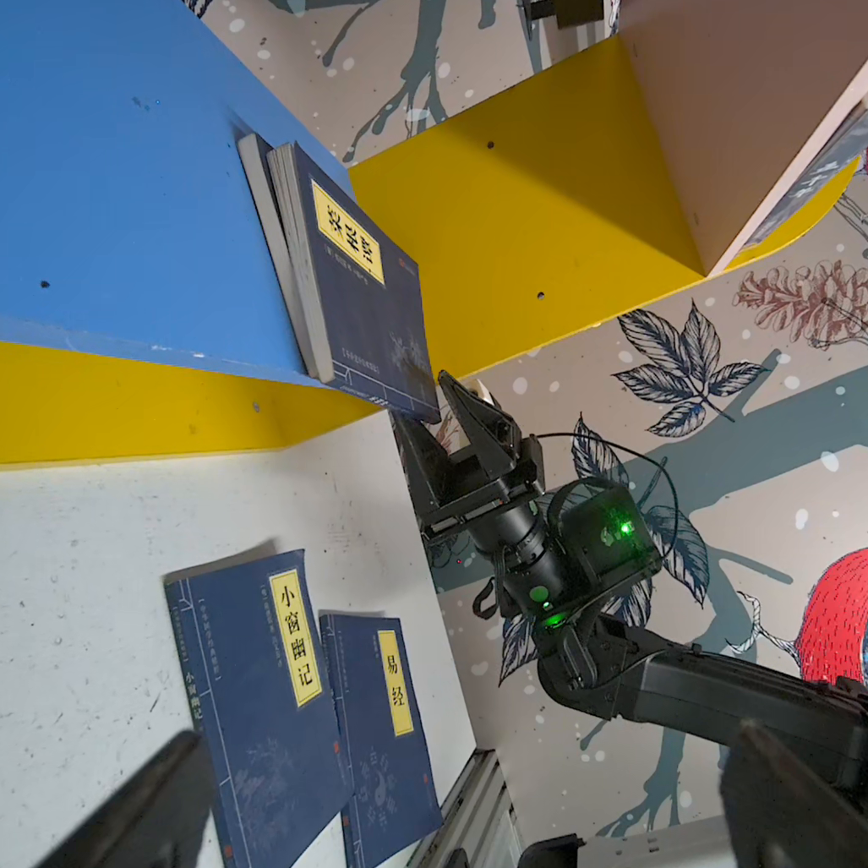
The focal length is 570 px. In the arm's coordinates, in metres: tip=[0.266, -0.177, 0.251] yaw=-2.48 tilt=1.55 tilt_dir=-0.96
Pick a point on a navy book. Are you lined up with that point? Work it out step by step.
Navy book: at (240, 610)
Where the gripper would land, going straight down: left of the picture
Gap right in the picture ≈ 0.131 m
Gap up in the picture ≈ 0.233 m
Picture right, in the arm's axes = (cos(yaw), sin(yaw)) = (cos(-2.48), sin(-2.48)) = (-0.789, -0.614)
Picture up, in the arm's axes = (-sin(yaw), cos(yaw)) = (0.614, -0.789)
Move = gap right × picture right + gap up × picture up = 0.131 × (-0.789, -0.614) + 0.233 × (0.614, -0.789) = (0.040, -0.264) m
Target = tip + move = (0.266, -0.177) + (0.040, -0.264) = (0.306, -0.441) m
Distance to move = √(0.040² + (-0.264)²) = 0.267 m
Lined up (within 0.02 m)? 0.267 ≥ 0.02, so no
